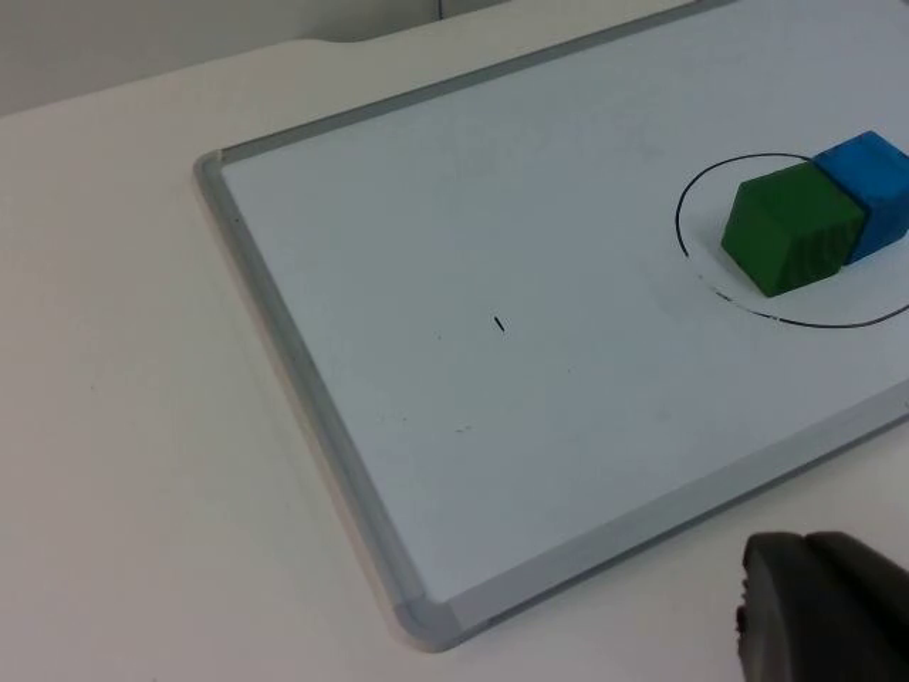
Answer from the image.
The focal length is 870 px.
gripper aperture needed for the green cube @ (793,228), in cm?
About 7.8 cm
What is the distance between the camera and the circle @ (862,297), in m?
About 0.504 m
